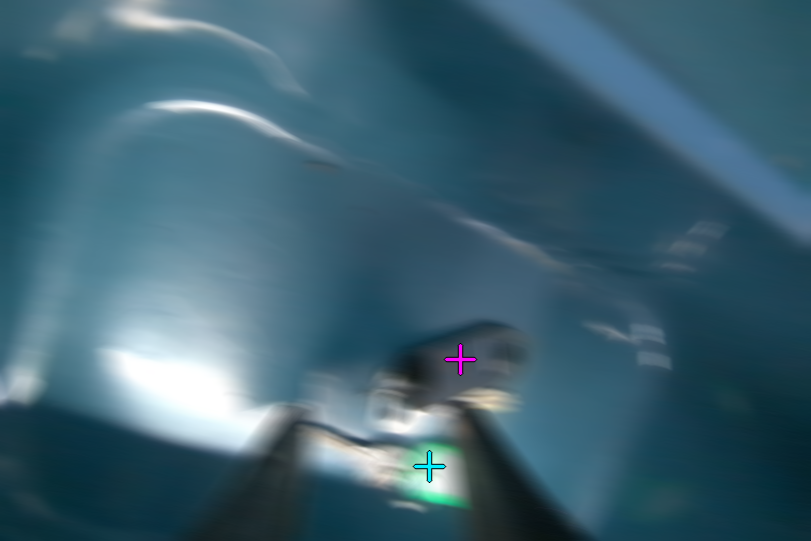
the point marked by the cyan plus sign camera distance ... 0.119 metres.
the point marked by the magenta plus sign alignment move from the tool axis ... 0.027 metres to the right, then 0.008 metres up.
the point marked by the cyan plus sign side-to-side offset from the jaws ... 0.017 metres to the right.
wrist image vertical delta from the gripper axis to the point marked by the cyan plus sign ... 0.033 metres down.
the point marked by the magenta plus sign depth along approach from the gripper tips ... 0.022 metres.
